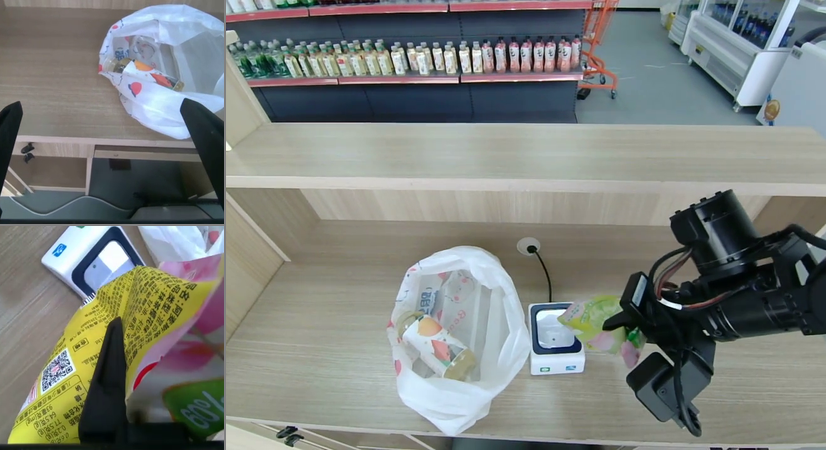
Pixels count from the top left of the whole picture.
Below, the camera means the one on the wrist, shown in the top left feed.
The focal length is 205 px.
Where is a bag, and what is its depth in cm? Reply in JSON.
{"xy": [175, 62], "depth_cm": 50.9}
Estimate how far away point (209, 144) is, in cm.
9.9
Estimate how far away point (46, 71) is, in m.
0.511
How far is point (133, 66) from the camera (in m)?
0.441
